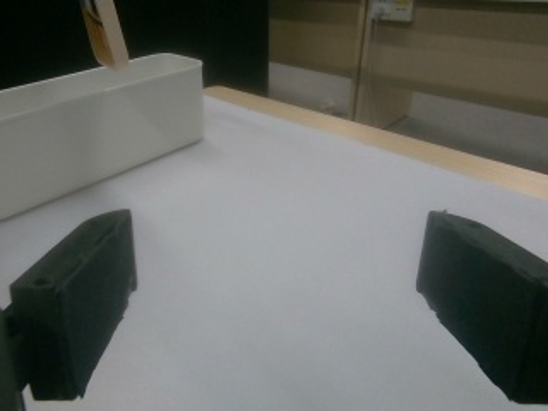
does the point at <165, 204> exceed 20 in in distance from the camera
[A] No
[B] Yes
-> A
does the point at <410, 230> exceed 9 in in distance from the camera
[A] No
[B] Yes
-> B
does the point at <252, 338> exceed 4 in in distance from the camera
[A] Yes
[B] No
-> A
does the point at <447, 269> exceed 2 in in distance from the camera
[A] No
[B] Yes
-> B
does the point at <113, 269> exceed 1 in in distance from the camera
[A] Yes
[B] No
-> A
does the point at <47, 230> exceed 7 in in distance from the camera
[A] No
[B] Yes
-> B
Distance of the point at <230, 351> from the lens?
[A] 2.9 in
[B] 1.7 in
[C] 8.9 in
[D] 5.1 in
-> C
